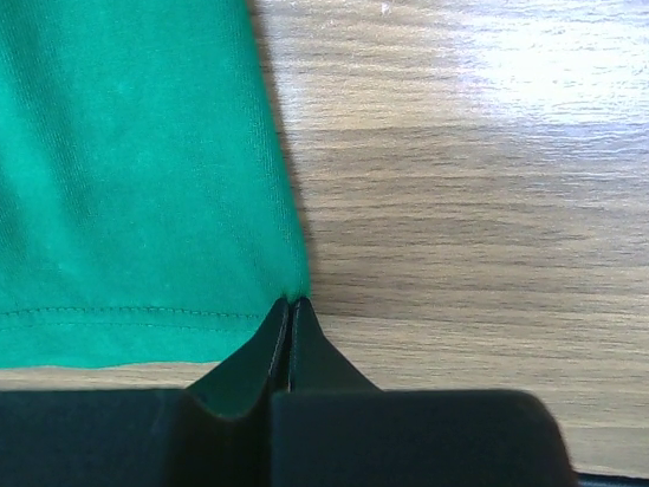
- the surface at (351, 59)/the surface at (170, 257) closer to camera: The surface at (351, 59)
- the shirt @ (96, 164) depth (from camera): 13 cm
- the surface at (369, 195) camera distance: 13 cm
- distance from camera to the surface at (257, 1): 10 cm
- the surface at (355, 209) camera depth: 13 cm
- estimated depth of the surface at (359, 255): 14 cm
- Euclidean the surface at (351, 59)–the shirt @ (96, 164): 8 cm
